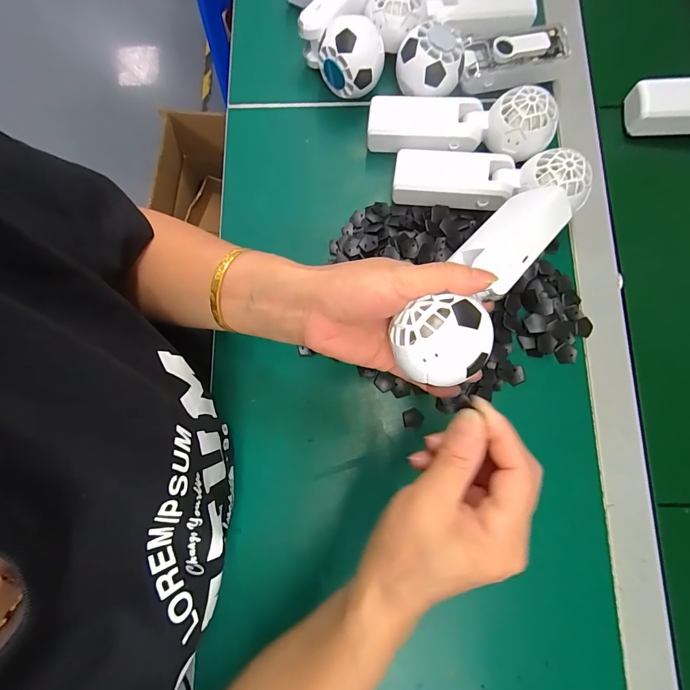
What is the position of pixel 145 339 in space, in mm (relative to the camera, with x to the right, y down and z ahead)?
(-118, -3, 211)

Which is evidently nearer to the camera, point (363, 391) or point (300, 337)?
point (300, 337)

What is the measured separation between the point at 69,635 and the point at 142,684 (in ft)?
0.143

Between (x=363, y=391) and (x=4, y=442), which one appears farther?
(x=363, y=391)

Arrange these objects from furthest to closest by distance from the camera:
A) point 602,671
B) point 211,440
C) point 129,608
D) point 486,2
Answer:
point 486,2 > point 602,671 > point 211,440 > point 129,608

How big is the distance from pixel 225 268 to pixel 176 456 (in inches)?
4.74

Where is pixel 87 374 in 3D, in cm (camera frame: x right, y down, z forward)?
(-12.0, 1.4, 16.6)

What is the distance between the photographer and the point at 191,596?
191 millimetres

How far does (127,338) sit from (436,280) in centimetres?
17.6

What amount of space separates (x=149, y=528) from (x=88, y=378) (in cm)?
8.5

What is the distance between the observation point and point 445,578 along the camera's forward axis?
173 millimetres

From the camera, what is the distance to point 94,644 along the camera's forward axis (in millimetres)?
154

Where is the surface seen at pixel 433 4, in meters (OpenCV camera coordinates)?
(0.090, -0.344, 0.360)

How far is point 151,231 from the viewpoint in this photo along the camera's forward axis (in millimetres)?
242

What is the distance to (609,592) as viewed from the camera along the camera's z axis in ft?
0.976

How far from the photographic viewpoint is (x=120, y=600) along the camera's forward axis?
0.168 meters

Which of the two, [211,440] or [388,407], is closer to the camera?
[211,440]

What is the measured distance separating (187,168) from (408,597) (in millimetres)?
1146

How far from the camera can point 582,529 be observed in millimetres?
313

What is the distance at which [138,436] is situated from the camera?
17.8cm

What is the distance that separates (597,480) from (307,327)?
0.289 metres

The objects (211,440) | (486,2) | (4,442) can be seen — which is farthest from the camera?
(486,2)

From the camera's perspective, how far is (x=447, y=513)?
182 mm
